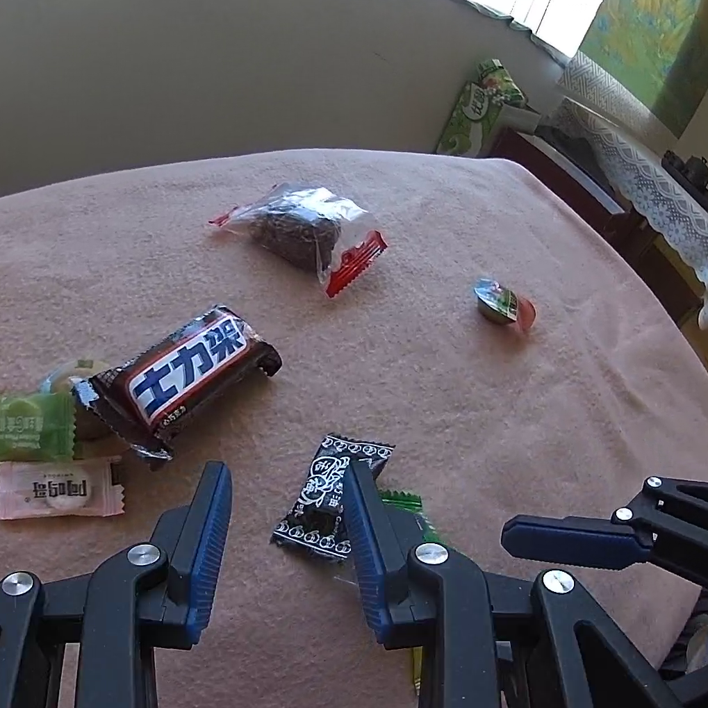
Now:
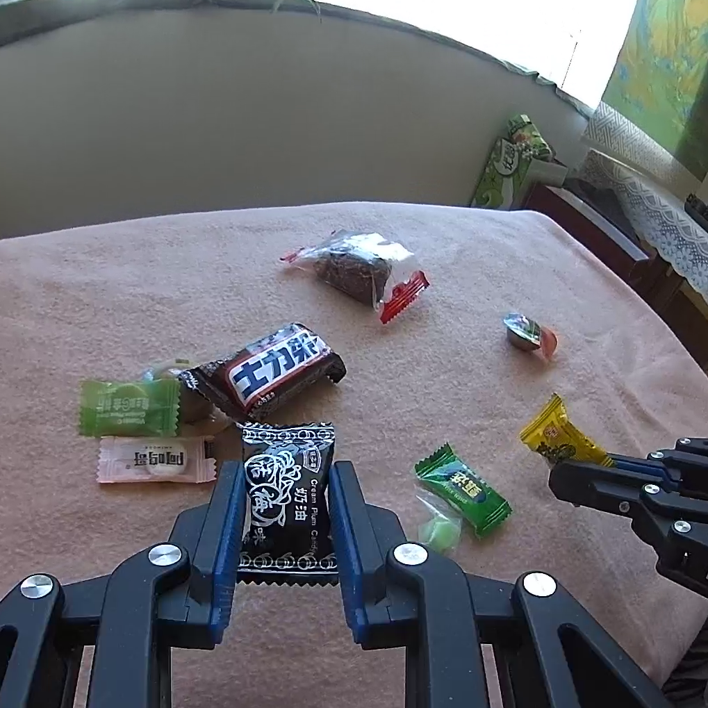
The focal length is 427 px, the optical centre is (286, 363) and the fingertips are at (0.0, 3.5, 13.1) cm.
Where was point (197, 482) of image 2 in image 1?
[104, 515]
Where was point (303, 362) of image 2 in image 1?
[223, 360]
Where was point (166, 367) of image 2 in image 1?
[67, 372]
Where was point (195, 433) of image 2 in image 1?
[99, 453]
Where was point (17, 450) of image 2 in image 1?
out of view
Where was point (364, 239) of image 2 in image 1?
[308, 195]
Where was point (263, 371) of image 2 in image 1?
[172, 378]
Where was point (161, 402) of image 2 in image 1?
[56, 422]
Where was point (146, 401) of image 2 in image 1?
[40, 421]
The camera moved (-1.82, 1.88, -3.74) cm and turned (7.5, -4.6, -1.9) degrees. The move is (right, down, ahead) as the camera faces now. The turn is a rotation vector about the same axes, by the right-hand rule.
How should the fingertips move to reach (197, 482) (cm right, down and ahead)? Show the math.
Match in image 1: (104, 515)
Lens distortion: too large to triangulate
Estimated depth ≈ 16.3 cm
Right of the camera ≈ -3.6 cm
Down from the camera ≈ 4.8 cm
From the fingertips = (right, down, depth) - fingertips = (-3.6, 4.8, 16.3) - (0.0, 3.5, 13.1) = (-3.6, 1.3, 3.2) cm
Between the fingers? no
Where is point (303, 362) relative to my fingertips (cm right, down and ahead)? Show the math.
Match in image 1: (223, 360)
Lens distortion: small
With the camera's turn undone = (223, 360) rotated by (-7.5, 4.6, 1.9) degrees = (257, 414)
Shift in y = 414 - 362 = 52 px
Pixels from centre = 414 - 363 = 51 px
Depth = (focal length × move down - pixels from centre × move ahead) / shift = (427 × 1.88 - 51 × (-3.74)) / 52 = (802.76 - (-190.74)) / 52 = 993.5 / 52 = 19.1 cm
Right of the camera = (x - centre x) × depth / focal length = (303 - 286) × 19.1 / 427 = 0.8 cm
Down from the camera = (y - centre y) × depth / focal length = (362 - 363) × 19.1 / 427 = 0.0 cm
From the fingertips = (right, down, depth) - fingertips = (0.8, 0.0, 19.1) - (0.0, 3.5, 13.1) = (0.8, -3.5, 6.0) cm
Between the fingers? no
